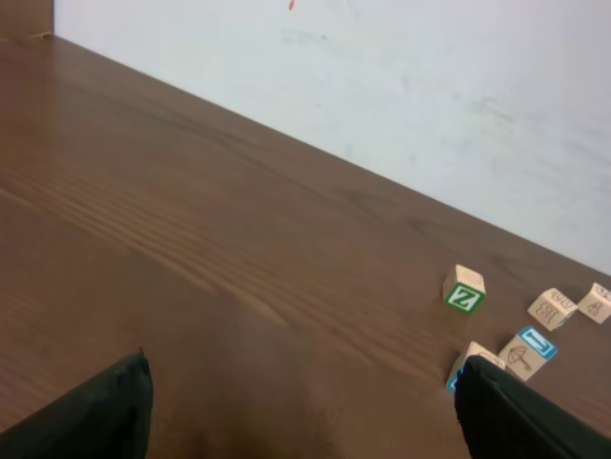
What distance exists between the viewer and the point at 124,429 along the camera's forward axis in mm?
82

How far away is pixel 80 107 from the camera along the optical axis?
48.5 cm

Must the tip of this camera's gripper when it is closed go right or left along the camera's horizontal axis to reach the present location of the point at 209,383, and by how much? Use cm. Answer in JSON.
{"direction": "left", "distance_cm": 6.0}

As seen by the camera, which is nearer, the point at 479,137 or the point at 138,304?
the point at 138,304

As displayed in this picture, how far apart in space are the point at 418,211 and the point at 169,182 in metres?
0.317

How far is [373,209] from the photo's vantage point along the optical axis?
1.686ft

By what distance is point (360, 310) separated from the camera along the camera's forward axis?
0.360m

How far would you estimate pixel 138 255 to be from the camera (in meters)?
0.327

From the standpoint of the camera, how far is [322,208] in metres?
0.478

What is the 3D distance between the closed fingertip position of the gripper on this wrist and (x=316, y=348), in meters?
0.222

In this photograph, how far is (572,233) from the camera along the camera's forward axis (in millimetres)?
571

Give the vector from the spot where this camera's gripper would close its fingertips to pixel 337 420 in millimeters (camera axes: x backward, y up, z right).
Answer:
(-173, -90, 22)

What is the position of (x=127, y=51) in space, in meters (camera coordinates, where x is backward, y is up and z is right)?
(-0.620, 0.268, -0.268)

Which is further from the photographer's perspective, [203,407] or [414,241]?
[414,241]

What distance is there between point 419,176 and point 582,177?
0.678 feet

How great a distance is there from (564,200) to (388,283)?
321 millimetres

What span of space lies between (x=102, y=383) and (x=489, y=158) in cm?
57.1

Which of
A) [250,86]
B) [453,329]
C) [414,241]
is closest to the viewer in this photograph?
[453,329]

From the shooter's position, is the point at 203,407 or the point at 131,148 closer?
the point at 203,407

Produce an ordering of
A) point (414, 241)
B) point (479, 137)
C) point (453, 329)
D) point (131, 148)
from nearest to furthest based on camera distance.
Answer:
point (453, 329)
point (131, 148)
point (414, 241)
point (479, 137)

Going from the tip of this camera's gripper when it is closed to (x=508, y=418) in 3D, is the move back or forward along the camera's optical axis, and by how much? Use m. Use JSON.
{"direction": "back", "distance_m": 0.023}

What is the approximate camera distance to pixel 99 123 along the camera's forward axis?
0.470 m

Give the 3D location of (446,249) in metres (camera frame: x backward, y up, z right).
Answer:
(-0.496, -0.024, 0.169)

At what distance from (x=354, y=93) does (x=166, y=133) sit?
0.830 ft

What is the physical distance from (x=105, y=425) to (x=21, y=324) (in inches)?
8.77

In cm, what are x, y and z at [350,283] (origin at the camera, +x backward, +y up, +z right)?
(-38.4, -5.0, 4.2)

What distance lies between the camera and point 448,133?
554 mm
